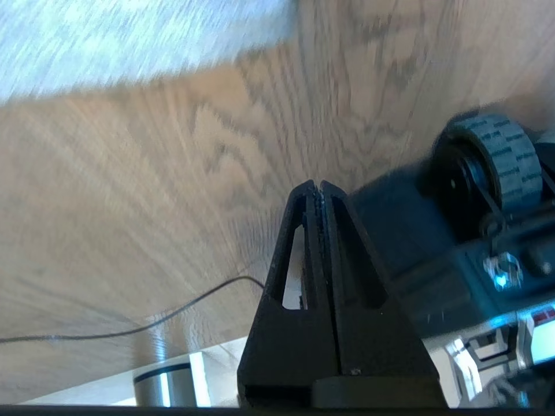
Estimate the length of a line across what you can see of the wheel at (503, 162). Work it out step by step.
Actual size ≈ 12.9 cm
Opposite edges: (462, 120), (540, 200)
Size in the image = √((540 - 462)² + (200 - 120)²) = 112 px
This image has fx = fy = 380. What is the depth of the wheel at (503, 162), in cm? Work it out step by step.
Distance from the camera = focal length × actual size / size in the image = 380 × 12.9 / 112 = 43.8 cm
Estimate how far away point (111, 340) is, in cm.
83.6
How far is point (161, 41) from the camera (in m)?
0.260
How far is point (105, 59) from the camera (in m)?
0.260
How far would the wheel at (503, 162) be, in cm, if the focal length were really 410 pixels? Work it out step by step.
Distance from the camera = focal length × actual size / size in the image = 410 × 12.9 / 112 = 47.2 cm
